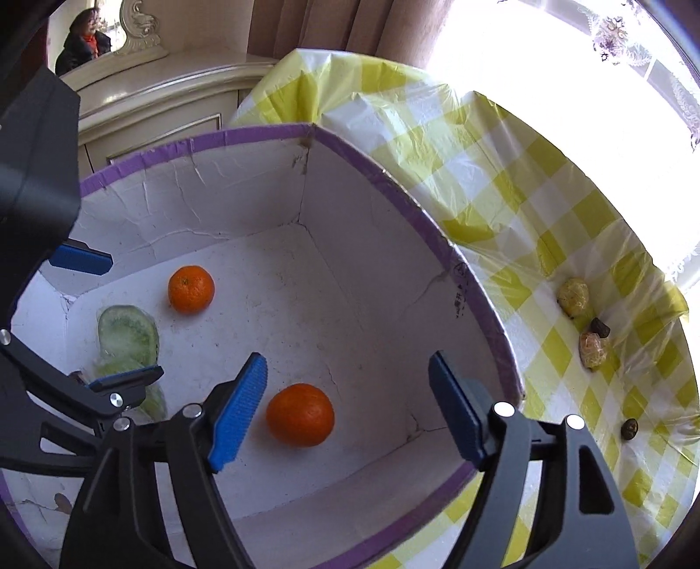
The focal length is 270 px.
Q: Next: the surface at (x=185, y=152) or the surface at (x=212, y=212), which is closer to the camera?
A: surface at (x=185, y=152)
Q: How much is the distance from the green slice at (x=128, y=335) to the yellow-and-white checked plastic cover at (x=546, y=210), in inches? No need to be exact.
A: 20
Q: What depth would a depth sensor at the camera report for the surface at (x=243, y=163), in inches? No need to be exact.
A: 8
Q: Who's closer to the camera, the yellow-and-white checked plastic cover at (x=546, y=210) or the green slice at (x=128, y=335)?
A: green slice
Q: Which is nearer in depth, the surface at (x=485, y=246) or the surface at (x=204, y=440)?
A: surface at (x=204, y=440)
Q: How far do you reckon the surface at (x=243, y=163) is from the surface at (x=485, y=246), in inches? No need to be exact.
A: 12
Q: What's the z-distance of the surface at (x=558, y=303) from the camera, in inches? No need to be exact.
A: 13
Q: So is the surface at (x=457, y=85) further from the camera than 20 in, would you say? True or false?
A: false
